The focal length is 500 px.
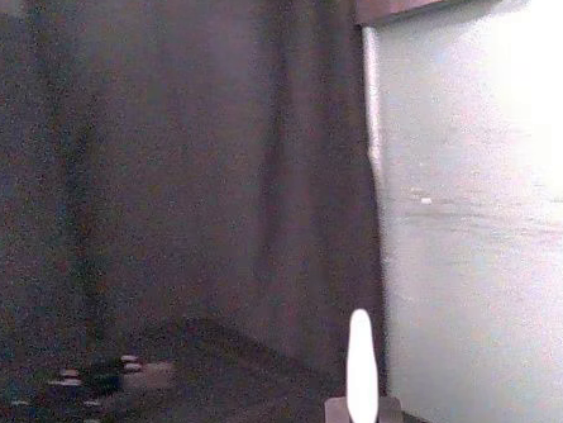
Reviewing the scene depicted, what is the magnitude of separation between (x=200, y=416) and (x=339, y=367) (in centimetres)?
42.5

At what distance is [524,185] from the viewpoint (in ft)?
2.23

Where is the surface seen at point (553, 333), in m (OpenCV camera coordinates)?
(0.387, 0.174, 0.669)

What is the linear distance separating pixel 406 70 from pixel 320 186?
24.4 cm

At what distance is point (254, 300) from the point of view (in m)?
0.89

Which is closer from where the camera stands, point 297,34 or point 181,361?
point 181,361

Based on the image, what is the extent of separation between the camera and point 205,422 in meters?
0.53

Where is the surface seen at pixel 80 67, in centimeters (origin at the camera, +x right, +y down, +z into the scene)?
(-28.4, -20.4, 74.2)

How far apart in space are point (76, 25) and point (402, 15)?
0.48m

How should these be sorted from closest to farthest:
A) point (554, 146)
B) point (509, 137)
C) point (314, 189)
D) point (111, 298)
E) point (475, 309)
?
point (554, 146), point (509, 137), point (475, 309), point (111, 298), point (314, 189)

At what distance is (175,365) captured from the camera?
2.276 ft

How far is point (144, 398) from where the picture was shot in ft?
1.97

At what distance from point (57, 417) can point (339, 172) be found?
0.63 metres

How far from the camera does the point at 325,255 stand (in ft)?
2.94

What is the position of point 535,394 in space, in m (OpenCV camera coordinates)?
(0.380, 0.274, 0.701)

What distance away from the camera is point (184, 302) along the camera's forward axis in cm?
86.7

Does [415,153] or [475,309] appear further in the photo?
[415,153]

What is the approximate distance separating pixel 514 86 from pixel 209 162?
1.579 ft

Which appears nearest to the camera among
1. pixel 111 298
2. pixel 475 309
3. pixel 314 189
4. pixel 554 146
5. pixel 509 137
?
pixel 554 146

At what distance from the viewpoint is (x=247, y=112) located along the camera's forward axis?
33.10 inches

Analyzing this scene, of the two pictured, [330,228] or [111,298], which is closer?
[111,298]

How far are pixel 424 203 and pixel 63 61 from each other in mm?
586

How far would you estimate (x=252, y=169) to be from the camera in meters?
0.86
